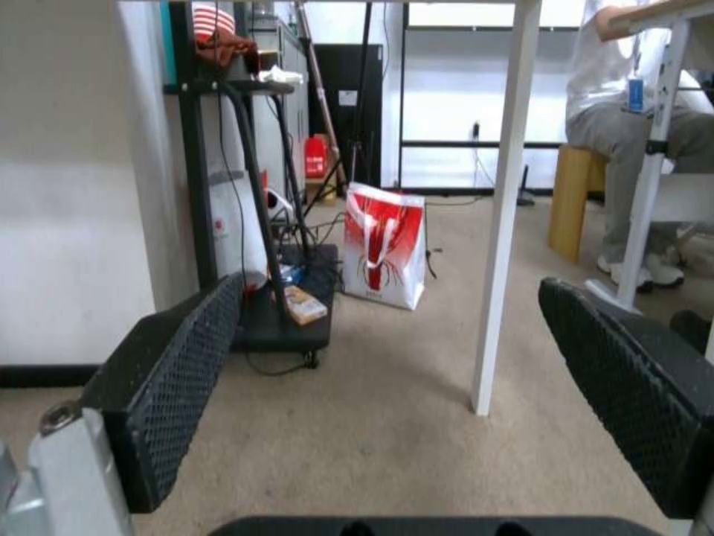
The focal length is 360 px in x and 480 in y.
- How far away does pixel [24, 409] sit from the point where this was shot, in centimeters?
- roughly 87.1 centimeters
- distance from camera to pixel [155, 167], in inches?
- roughly 35.3 inches
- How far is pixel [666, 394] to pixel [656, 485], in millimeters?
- roughly 17 millimeters
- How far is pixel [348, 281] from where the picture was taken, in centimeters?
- roughly 138.2 centimeters
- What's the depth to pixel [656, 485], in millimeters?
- roughly 79 millimeters
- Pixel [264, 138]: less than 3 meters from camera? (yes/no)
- yes
